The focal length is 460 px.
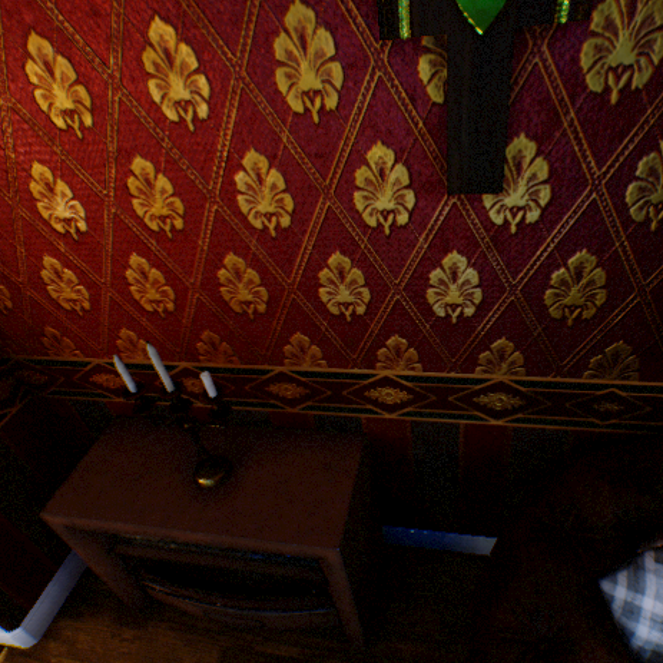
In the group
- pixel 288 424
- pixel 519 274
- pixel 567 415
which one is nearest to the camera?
pixel 519 274

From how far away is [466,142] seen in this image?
110cm

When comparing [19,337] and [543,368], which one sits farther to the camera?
[19,337]

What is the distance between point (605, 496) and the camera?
134cm

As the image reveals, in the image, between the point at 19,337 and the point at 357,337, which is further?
the point at 19,337

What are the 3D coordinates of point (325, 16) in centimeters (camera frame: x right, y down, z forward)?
(-1, -72, 105)

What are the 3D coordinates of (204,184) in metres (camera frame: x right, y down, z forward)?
(-0.37, -0.44, 1.39)

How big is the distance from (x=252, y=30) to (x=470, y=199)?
2.23ft

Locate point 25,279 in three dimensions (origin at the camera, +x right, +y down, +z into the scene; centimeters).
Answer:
(-114, -20, 184)

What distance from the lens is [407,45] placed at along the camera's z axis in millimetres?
1040

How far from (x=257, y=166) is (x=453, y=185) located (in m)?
0.55

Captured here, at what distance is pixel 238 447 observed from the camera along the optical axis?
198 cm

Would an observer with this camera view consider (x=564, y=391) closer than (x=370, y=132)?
No

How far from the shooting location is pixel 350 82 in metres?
1.12

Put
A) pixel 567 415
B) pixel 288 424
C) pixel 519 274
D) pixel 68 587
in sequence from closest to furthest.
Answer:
pixel 519 274 < pixel 567 415 < pixel 288 424 < pixel 68 587

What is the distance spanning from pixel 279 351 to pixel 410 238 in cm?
69

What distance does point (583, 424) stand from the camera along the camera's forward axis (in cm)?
162

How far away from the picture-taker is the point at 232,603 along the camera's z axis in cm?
208

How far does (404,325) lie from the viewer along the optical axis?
1539 millimetres

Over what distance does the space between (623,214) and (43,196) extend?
175 centimetres

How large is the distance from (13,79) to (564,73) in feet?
4.75

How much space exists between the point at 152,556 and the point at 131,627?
0.65 metres

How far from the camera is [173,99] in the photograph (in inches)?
49.6
